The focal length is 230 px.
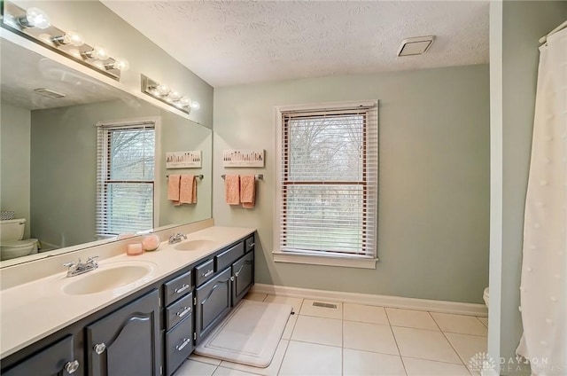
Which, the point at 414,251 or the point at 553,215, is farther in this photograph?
the point at 414,251

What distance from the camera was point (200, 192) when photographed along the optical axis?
2588 mm

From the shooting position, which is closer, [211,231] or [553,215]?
[553,215]

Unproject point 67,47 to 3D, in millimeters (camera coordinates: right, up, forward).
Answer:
(-1265, 823, 1344)

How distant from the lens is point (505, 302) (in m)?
1.39

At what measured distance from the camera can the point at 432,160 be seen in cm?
226

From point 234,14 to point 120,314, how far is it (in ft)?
6.33

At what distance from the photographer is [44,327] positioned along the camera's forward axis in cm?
81

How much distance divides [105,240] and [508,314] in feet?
8.66

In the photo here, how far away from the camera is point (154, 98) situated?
77.9 inches

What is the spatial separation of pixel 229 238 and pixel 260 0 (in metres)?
1.88

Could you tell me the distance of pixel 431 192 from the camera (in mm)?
2271

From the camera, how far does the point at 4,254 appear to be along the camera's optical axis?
1.14 meters

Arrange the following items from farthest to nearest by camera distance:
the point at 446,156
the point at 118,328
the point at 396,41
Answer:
the point at 446,156
the point at 396,41
the point at 118,328

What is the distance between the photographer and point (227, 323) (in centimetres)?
207

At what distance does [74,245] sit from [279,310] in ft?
5.73

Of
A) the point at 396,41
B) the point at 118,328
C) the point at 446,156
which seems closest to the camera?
the point at 118,328

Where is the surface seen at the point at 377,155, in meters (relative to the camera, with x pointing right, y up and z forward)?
(0.97, 0.33, 2.36)

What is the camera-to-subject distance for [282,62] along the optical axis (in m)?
2.22

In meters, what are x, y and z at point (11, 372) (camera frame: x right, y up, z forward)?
(-0.85, -0.57, 0.72)

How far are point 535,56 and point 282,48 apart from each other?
167cm

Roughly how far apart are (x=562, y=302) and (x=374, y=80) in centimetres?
214

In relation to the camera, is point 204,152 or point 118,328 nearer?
point 118,328
